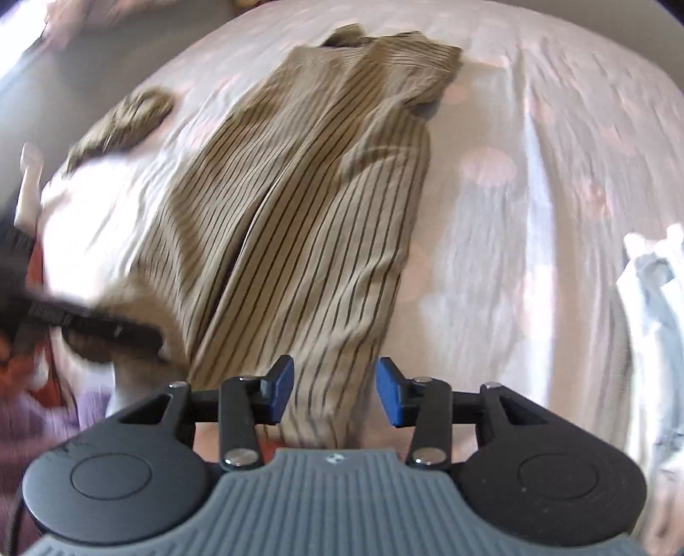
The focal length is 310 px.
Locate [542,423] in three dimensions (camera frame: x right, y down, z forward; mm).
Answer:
(53, 35, 64)

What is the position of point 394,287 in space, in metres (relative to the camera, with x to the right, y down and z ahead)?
(0.053, 0.000, 0.286)

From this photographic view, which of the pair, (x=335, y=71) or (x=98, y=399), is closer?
(x=98, y=399)

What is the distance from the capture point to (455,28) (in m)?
0.548

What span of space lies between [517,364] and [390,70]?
45.0 centimetres

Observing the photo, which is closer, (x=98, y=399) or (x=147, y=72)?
(x=98, y=399)

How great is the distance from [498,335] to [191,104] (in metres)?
0.686

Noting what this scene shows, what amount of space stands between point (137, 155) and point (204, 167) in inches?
9.28

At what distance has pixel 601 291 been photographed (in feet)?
0.801

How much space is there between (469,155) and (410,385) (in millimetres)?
345

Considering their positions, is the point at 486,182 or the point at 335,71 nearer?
the point at 486,182

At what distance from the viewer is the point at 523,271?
0.270 m

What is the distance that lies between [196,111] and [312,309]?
0.501m

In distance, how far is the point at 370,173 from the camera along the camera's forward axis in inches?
13.27

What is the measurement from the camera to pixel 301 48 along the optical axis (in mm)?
518

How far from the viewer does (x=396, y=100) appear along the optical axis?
37.1 centimetres

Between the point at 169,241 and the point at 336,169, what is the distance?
0.733 feet

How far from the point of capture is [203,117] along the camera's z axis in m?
0.501

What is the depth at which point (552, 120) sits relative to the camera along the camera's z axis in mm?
360

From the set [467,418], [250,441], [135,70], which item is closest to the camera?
[250,441]

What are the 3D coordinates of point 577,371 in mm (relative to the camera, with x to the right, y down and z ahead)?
(216, 74, 219)

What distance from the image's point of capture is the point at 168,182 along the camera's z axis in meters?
0.440

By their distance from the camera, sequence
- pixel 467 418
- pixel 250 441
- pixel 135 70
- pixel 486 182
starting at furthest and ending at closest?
pixel 135 70
pixel 486 182
pixel 467 418
pixel 250 441
